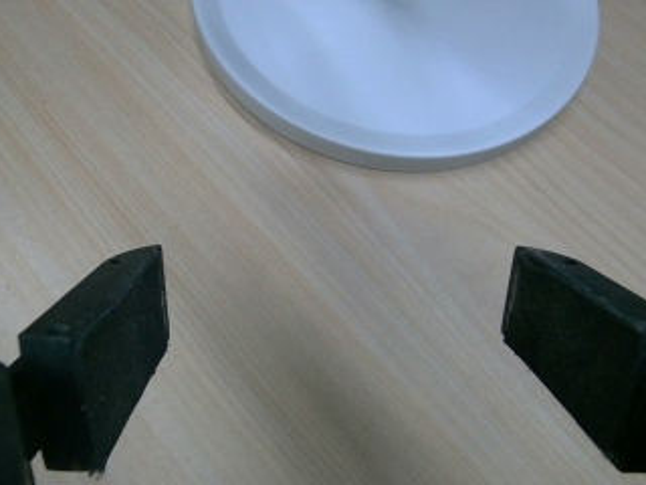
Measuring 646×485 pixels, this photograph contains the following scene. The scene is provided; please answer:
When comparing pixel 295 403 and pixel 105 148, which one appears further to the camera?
pixel 105 148

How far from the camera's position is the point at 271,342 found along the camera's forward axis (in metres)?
0.171

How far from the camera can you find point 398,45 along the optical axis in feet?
0.699

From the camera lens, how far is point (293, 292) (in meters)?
0.179

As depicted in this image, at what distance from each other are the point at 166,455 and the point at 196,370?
0.101 ft

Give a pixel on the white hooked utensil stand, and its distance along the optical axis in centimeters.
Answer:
[396,81], 20.6 centimeters

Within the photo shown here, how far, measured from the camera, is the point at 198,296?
173 millimetres

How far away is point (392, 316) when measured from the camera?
7.11 inches

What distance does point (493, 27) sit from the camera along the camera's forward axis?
223 mm

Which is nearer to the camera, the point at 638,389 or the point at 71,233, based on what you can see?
the point at 638,389

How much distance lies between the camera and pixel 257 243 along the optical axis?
7.21 inches

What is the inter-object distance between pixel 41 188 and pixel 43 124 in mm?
32

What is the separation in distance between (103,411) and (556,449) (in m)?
0.171

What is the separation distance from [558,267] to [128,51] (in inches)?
8.19

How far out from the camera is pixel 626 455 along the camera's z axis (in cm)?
7.3

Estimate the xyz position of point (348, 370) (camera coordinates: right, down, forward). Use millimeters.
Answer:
(10, 50, 172)

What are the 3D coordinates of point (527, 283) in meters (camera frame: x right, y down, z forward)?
(0.042, 0.009, 0.093)

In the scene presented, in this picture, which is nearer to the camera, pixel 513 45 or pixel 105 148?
pixel 105 148
